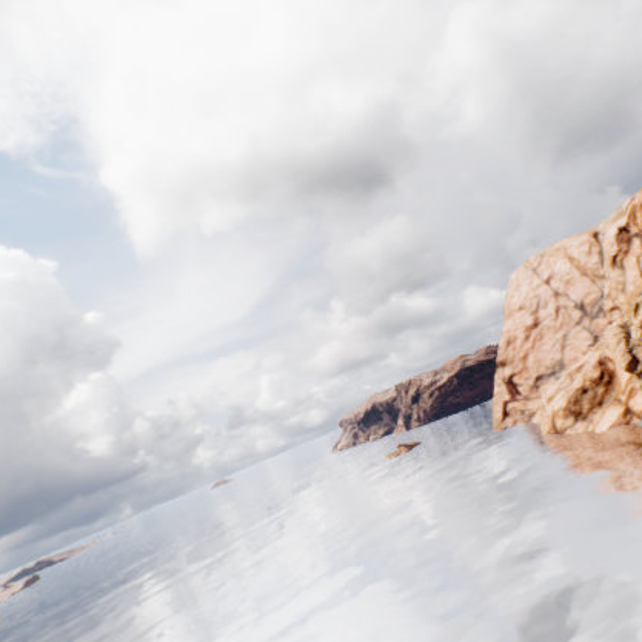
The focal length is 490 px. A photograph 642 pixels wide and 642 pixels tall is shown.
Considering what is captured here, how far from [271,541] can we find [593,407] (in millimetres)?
49760

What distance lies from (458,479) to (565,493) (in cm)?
2270

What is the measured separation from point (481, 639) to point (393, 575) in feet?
49.7

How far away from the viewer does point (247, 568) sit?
63526mm

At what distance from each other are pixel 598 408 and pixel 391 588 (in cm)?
3889

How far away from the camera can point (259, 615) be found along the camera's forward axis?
43.9 metres

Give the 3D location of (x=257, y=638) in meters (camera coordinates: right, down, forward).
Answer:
(-5.10, 25.85, 38.69)

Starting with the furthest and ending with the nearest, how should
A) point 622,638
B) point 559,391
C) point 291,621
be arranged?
point 559,391 > point 291,621 > point 622,638

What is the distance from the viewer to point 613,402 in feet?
192

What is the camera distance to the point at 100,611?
249 ft

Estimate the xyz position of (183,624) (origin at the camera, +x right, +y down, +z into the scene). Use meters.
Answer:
(-14.54, 32.43, 50.90)

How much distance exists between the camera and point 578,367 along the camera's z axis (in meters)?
68.9

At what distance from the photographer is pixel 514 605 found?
90.0ft

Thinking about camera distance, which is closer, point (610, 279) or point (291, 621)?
point (291, 621)

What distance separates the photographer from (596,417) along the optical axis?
198ft

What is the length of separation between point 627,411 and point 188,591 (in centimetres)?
5977

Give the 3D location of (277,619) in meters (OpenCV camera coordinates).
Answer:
(-3.66, 25.67, 40.84)

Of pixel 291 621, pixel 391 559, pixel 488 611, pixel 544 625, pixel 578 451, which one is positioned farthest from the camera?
pixel 578 451

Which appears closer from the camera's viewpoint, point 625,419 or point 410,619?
point 410,619

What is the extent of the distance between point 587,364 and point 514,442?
1552 cm

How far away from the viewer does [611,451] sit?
48008mm

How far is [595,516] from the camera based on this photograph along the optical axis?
114 feet

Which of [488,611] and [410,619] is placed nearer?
[488,611]
